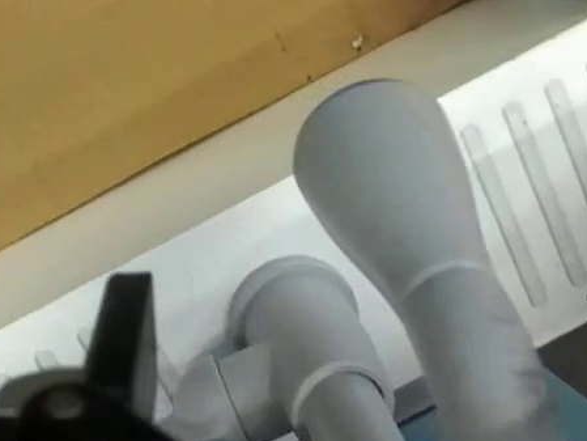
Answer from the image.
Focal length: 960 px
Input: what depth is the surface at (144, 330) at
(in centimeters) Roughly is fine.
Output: About 14 cm.
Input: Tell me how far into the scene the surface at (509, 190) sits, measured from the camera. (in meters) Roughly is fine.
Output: About 0.38 m.
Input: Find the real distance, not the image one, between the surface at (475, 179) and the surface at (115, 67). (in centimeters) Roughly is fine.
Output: About 16 cm.
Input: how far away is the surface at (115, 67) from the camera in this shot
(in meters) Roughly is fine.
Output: About 0.42 m.
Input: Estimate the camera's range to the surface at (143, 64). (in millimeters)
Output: About 423 mm.
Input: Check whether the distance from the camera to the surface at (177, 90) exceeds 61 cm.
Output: No.
